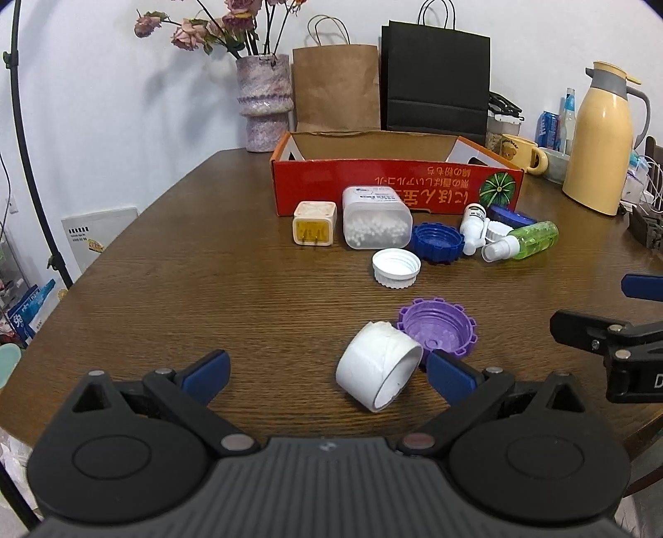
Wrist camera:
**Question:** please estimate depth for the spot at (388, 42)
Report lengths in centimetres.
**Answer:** About 54.3 cm

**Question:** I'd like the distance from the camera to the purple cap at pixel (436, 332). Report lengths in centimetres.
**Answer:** About 20.4 cm

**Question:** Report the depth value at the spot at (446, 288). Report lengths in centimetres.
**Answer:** About 25.7 cm

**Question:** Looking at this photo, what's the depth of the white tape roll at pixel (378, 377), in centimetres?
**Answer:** About 14.2 cm

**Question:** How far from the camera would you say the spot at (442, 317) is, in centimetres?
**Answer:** About 20.8 cm

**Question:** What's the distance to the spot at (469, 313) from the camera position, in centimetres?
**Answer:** About 23.0 cm

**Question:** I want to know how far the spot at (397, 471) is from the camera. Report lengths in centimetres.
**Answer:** About 5.0 cm

